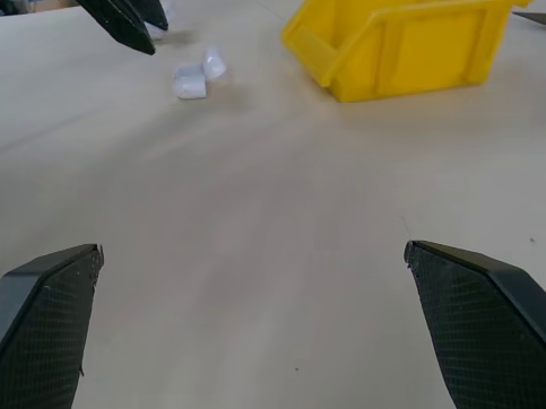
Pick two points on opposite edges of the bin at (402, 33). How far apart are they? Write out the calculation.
Physical size ≈ 19.0 cm
Edge pixels: (285, 46), (507, 23)
Size in pixels = √((507 − 285)² + (46 − 23)²) = 223 px
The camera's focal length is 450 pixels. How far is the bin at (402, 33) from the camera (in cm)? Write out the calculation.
Distance = focal length × physical size / size in pixels = 450 × 19.0 / 223 = 38.3 cm
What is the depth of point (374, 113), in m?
0.380
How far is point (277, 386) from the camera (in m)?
0.192
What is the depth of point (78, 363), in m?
0.086
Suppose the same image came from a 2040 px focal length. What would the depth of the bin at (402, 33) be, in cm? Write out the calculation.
Distance = focal length × physical size / size in pixels = 2040 × 19.0 / 223 = 173.8 cm
